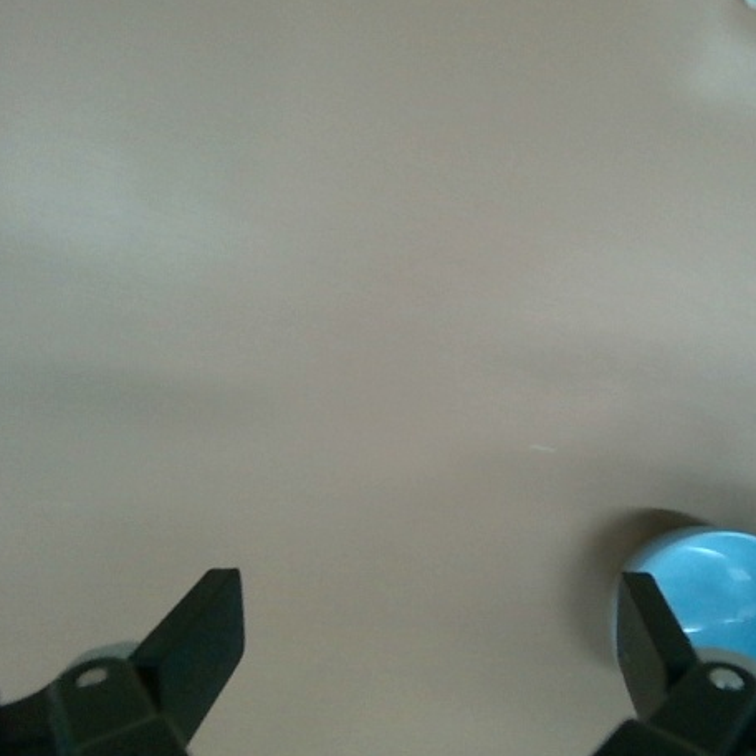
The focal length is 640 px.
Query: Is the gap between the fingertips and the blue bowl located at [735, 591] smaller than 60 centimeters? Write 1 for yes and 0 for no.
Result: 1
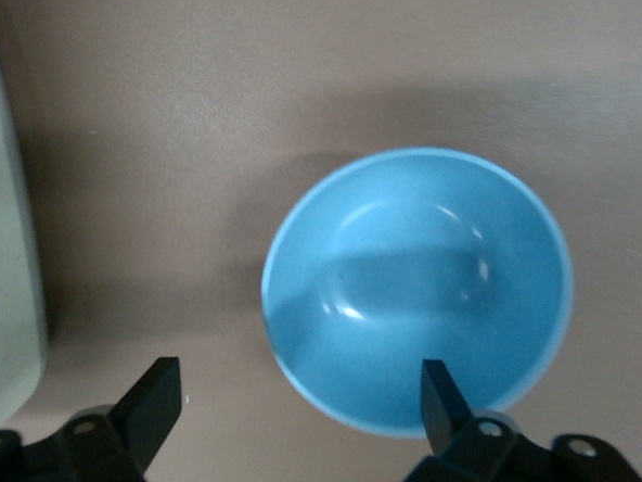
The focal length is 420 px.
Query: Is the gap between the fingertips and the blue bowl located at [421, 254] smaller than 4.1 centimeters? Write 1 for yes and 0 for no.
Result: 0
